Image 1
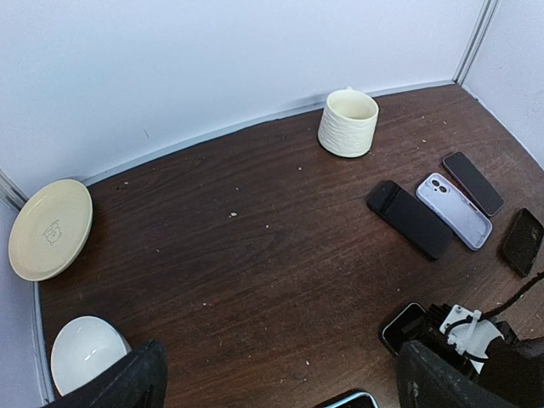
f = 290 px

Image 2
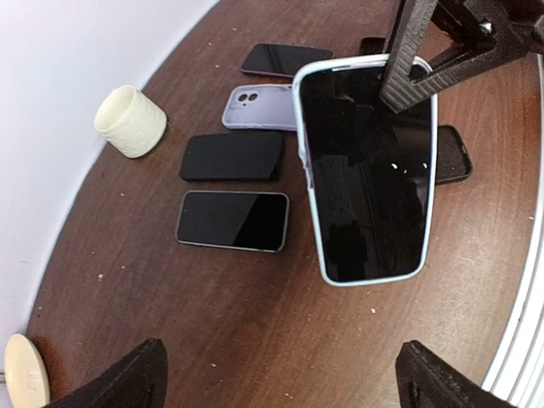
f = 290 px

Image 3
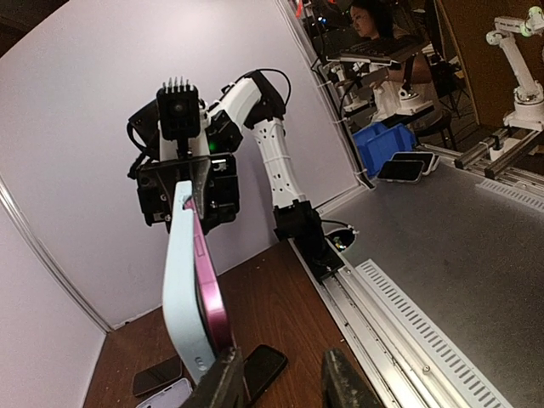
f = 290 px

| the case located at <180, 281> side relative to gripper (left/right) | left |
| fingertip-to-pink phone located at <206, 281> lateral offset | left 2.7 cm |
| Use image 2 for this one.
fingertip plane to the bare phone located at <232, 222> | 24.9 cm |
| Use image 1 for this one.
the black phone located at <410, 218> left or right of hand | right |
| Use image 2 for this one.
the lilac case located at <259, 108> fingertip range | 36.9 cm |
